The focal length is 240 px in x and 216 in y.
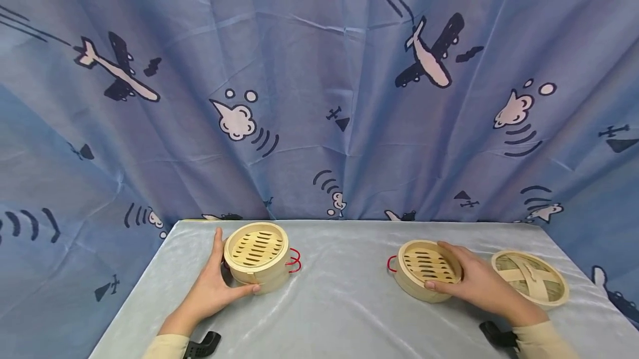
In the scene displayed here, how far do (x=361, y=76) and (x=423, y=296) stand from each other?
48.8 cm

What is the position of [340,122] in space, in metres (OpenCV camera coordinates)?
(0.065, -0.131, 0.489)

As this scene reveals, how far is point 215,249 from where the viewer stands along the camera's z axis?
1.549 ft

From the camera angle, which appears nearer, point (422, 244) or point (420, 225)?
point (422, 244)

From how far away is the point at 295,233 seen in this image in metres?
0.637

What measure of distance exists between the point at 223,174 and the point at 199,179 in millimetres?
72

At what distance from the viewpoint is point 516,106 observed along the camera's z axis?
1.535ft

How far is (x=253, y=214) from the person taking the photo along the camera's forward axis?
2.212ft

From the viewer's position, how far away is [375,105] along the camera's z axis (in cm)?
44.9

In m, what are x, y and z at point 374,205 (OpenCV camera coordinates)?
(0.176, 0.077, 0.645)

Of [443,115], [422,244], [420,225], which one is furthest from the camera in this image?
[420,225]

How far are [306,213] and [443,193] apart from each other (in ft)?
1.185

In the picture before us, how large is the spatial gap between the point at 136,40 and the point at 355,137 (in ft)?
1.398

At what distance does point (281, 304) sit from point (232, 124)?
0.416 meters

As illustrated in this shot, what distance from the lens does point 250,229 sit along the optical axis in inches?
21.57

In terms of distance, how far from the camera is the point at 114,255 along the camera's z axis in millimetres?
492

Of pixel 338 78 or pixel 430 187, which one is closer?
pixel 338 78

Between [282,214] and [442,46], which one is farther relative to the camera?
[282,214]

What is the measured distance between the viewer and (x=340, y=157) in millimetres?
573

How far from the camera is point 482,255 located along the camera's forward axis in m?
0.586

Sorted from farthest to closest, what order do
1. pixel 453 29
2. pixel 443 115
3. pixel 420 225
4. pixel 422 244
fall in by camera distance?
pixel 420 225 > pixel 422 244 > pixel 443 115 > pixel 453 29

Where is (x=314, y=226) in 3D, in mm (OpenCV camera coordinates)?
(13, 140, 652)

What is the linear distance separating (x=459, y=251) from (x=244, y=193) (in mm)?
503
